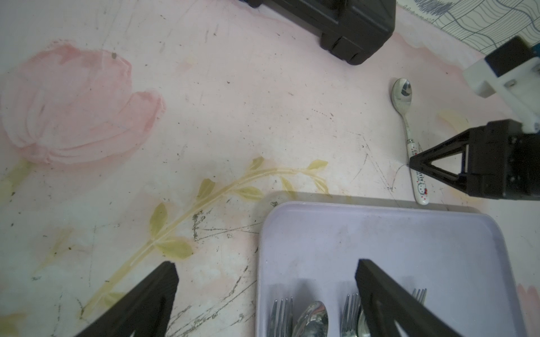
How much should the claw move across and up or down to aim at the black case seen at x=357, y=24?
A. left by 0.107m, then down by 0.127m
B. right by 0.107m, then down by 0.127m
C. right by 0.107m, then up by 0.127m
D. left by 0.107m, then up by 0.127m
C
remaining end effector advance to the black case seen at x=357, y=24?
A. 0.209m
B. 0.098m
A
